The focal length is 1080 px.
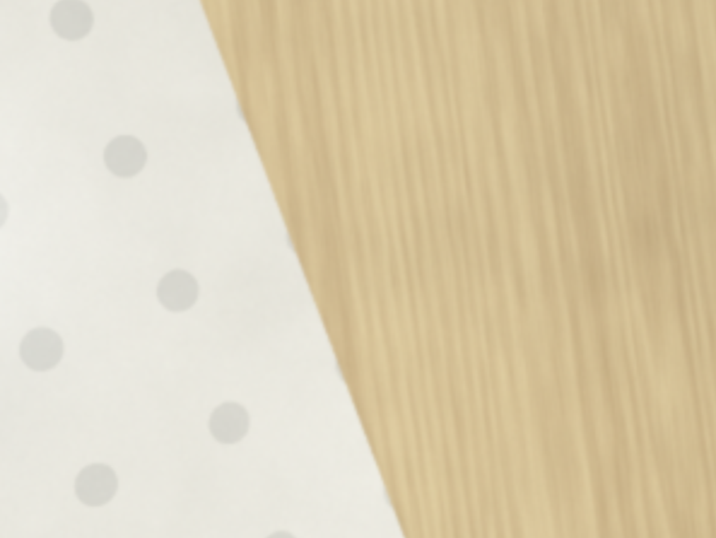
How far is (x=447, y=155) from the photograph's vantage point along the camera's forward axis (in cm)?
23.1

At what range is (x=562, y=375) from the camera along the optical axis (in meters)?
0.244

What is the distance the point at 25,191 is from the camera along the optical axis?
199mm

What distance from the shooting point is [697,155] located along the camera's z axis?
253mm

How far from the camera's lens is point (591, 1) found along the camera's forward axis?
0.240m

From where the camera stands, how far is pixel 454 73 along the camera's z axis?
230mm

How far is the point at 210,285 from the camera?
0.699 feet

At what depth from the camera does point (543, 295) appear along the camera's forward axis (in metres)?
0.241

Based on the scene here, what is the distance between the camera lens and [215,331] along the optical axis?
0.702ft
